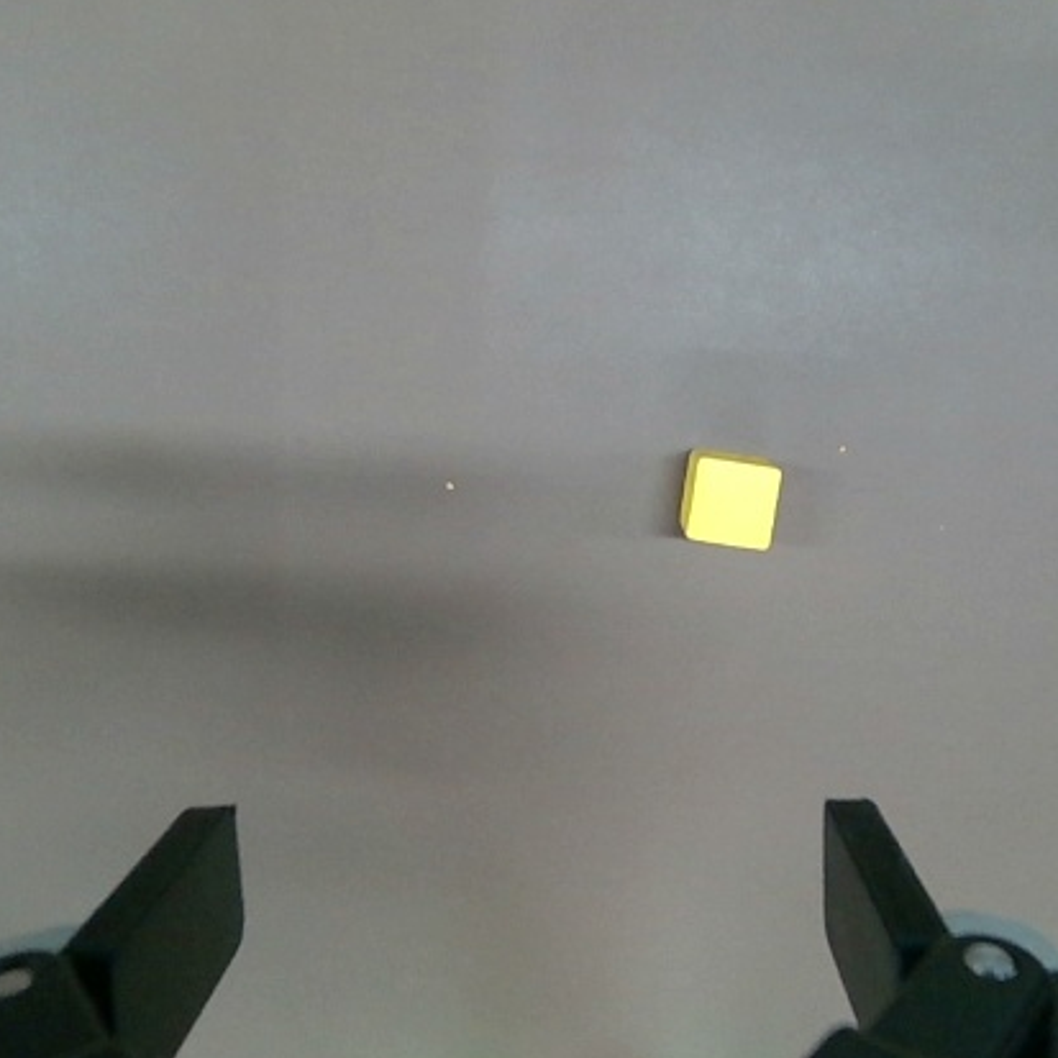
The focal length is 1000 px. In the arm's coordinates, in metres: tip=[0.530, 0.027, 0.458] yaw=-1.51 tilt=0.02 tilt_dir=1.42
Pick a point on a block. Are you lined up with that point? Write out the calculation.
Block: at (733, 498)
Where the gripper would land: (589, 472)
Error right in the picture ≈ 0.086 m
Error up in the picture ≈ -0.010 m
Picture right, in the arm's axes = (cos(yaw), sin(yaw)) = (cos(-1.51), sin(-1.51)) = (0.061, -0.998)
Picture up, in the arm's axes = (-sin(yaw), cos(yaw)) = (0.998, 0.061)
Move = error right × picture right + error up × picture up = 0.086 × (0.061, -0.998) + (-0.010) × (0.998, 0.061) = (-0.005, -0.086) m
Target = tip + move = (0.530, 0.027) + (-0.005, -0.086) = (0.525, -0.059) m
Length of the move = √((-0.005)² + (-0.086)²) = 0.086 m
Lined up (within 0.02 m)? 0.086 ≥ 0.02, so no
